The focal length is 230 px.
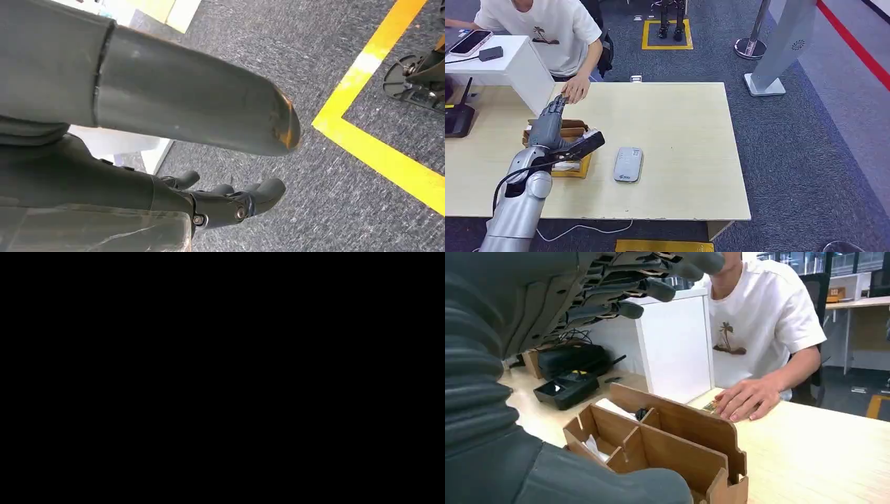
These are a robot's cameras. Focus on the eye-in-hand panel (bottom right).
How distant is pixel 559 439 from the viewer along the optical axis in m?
0.462

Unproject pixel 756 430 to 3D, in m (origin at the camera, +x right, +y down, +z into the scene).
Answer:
(0.160, 0.093, 0.406)

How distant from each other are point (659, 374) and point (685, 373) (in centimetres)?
7.7

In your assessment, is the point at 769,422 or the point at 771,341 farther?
the point at 771,341

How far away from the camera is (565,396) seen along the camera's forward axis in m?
0.594

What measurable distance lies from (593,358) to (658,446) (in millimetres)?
673

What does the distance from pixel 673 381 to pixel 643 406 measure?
23.1cm

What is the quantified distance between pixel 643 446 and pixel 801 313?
0.662 m

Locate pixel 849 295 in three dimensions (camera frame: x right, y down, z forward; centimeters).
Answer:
(194.8, -88.5, 240.2)

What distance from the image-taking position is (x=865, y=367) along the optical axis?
250.4cm

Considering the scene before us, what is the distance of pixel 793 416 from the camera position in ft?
1.419

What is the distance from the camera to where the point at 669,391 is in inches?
19.29

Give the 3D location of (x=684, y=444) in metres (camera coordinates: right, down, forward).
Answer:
(0.015, 0.056, 0.191)

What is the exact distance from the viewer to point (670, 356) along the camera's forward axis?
47.1cm

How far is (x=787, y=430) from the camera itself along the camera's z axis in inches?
15.60

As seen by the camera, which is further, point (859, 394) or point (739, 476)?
point (859, 394)

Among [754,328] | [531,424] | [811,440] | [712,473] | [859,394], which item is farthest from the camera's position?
[859,394]

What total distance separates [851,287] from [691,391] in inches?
111.26

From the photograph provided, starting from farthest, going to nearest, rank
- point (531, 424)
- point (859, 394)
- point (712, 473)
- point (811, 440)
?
point (859, 394) → point (531, 424) → point (811, 440) → point (712, 473)

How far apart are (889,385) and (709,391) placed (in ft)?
8.215

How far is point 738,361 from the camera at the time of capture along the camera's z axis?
864mm

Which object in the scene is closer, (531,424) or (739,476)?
(739,476)

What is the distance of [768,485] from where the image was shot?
292 millimetres
